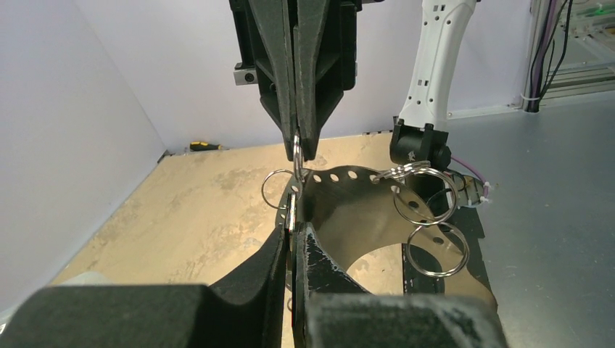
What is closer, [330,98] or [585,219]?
[330,98]

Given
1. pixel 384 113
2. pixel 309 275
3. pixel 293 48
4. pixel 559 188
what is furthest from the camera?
pixel 384 113

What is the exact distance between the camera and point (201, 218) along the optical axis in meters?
0.688

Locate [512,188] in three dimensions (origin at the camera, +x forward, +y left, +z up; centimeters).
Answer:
(54.0, -35.0, -2.0)

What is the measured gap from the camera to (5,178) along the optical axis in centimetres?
60.7

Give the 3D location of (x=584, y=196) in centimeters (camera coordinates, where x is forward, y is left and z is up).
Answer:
(49.1, -43.3, -3.2)

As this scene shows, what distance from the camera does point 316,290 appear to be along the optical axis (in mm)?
78

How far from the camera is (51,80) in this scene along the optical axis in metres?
0.701

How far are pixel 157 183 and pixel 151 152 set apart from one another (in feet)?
0.526

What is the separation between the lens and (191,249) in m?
0.619

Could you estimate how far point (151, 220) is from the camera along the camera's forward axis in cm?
73.3

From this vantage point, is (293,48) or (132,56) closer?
(293,48)

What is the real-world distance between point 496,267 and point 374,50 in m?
0.513

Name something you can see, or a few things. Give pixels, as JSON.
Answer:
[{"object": "small metal ring", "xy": [296, 148]}, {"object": "perforated strip", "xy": [349, 210]}]

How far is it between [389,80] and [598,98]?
45.5 centimetres

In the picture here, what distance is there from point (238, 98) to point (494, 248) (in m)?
0.704

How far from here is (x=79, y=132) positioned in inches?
29.67

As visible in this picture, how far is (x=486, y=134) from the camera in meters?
0.675
